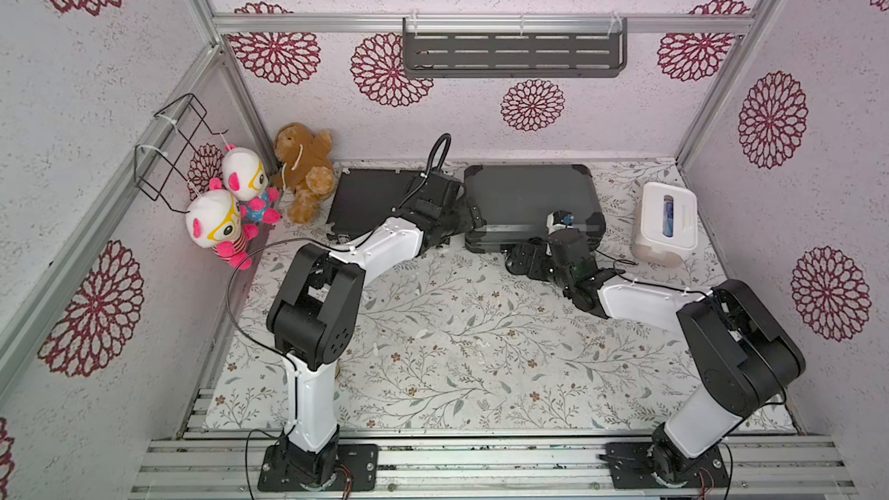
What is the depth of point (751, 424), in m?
0.81
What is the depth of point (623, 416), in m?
0.81
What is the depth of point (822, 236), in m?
0.81
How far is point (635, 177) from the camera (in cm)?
120.6
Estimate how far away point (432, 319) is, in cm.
93.7
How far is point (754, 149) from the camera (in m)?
0.99
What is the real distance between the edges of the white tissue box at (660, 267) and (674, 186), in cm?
20.9
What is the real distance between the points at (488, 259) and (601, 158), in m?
0.51
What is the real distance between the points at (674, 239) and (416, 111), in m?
0.71
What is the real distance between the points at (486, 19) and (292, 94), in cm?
53.2
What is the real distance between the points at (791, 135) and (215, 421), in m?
1.27
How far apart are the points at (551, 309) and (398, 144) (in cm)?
62.9
